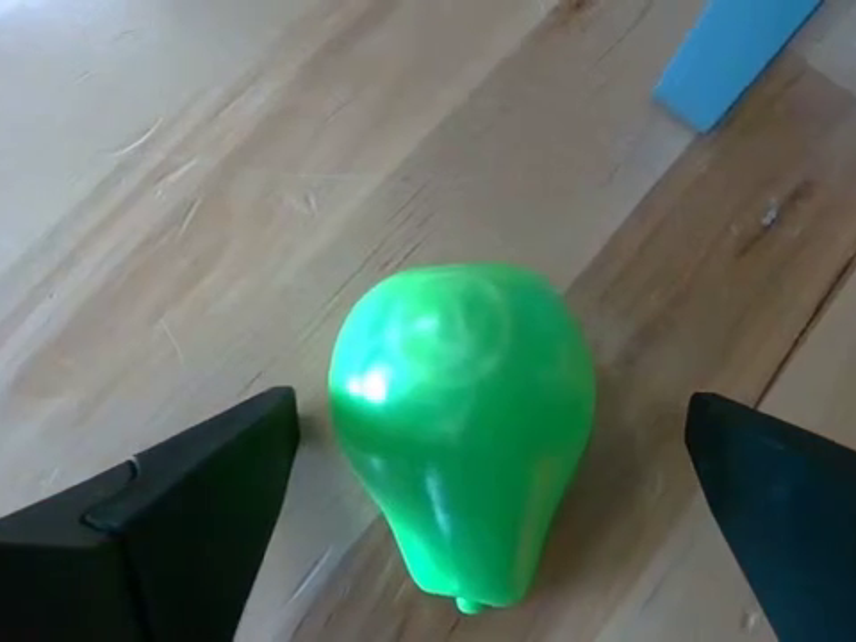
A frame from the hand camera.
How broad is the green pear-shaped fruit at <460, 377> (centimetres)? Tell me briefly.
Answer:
The green pear-shaped fruit at <460, 377> measures 4.5 centimetres across.
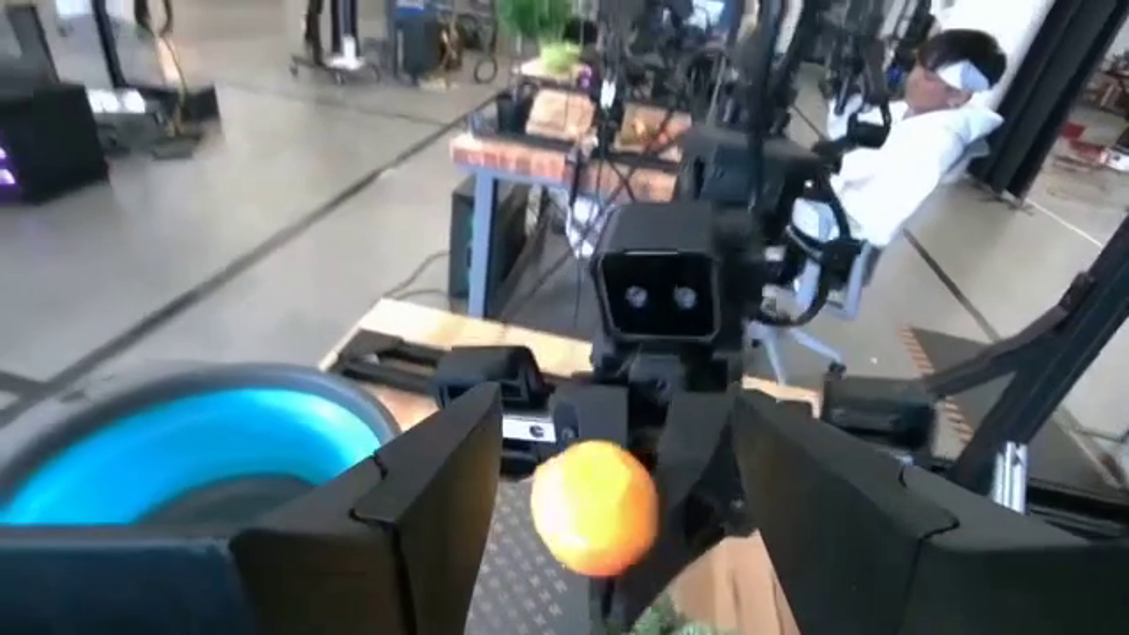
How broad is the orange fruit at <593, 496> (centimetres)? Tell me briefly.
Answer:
The orange fruit at <593, 496> measures 3.1 centimetres across.
